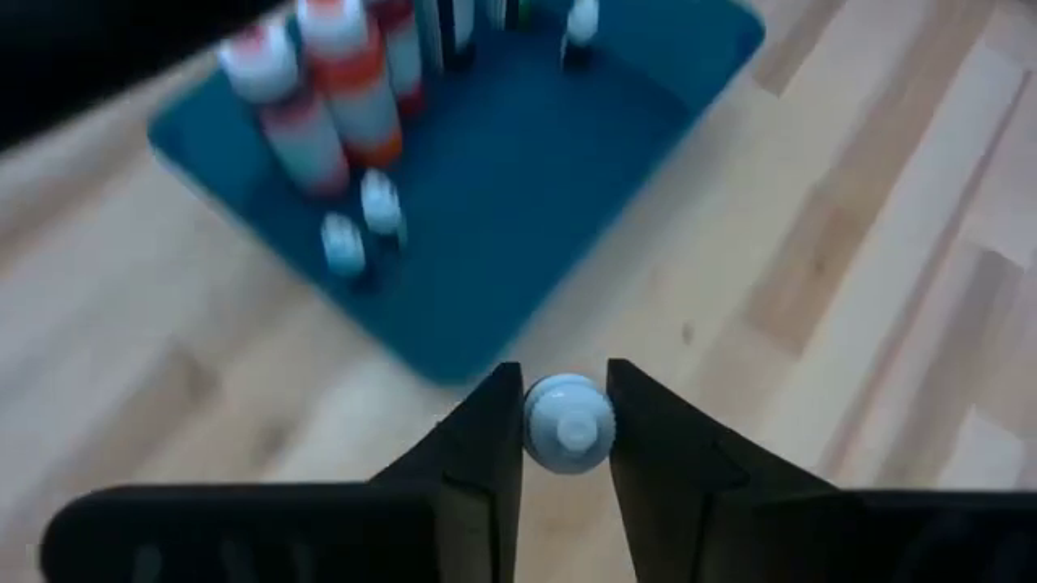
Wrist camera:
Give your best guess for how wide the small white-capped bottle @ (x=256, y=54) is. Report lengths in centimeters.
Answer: approx. 2.9 cm
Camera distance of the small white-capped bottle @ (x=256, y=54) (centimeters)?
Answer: approx. 20.1 cm
